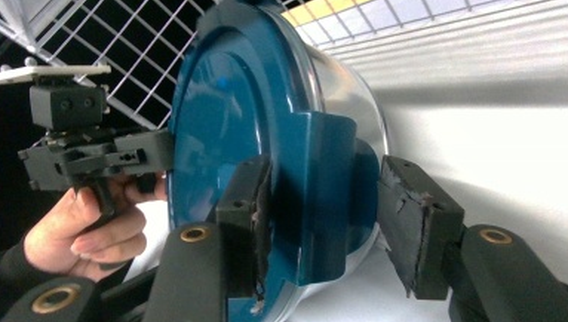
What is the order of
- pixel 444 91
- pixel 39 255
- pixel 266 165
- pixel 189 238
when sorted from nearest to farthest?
pixel 189 238 < pixel 266 165 < pixel 444 91 < pixel 39 255

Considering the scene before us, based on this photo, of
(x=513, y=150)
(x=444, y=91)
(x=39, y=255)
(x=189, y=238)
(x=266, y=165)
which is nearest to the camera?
(x=189, y=238)

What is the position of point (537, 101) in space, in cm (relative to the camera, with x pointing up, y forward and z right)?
(2.6, 13.6, 11.0)

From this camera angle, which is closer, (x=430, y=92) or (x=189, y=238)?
(x=189, y=238)

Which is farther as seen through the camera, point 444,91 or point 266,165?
point 444,91

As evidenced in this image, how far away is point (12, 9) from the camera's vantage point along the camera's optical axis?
0.186m

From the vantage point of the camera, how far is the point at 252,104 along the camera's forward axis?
0.103 meters

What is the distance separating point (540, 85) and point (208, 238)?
0.158 metres

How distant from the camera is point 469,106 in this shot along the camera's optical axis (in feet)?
0.523

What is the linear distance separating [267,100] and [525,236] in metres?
0.103

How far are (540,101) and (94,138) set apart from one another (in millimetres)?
276

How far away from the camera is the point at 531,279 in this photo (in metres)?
0.052

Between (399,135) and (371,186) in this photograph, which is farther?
(399,135)

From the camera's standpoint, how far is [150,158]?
0.664 feet

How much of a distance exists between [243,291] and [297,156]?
3.5cm

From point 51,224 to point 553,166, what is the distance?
30.6 centimetres

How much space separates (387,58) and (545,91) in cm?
11.0

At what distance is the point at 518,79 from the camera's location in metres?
0.149

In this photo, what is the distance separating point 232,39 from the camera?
134 millimetres

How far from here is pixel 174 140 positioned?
208mm

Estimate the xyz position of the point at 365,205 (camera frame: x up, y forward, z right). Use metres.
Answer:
(-0.014, 0.098, 0.025)

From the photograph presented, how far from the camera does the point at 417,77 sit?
0.648 ft

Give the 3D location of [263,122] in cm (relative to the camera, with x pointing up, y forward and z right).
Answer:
(1.2, 10.1, -0.6)
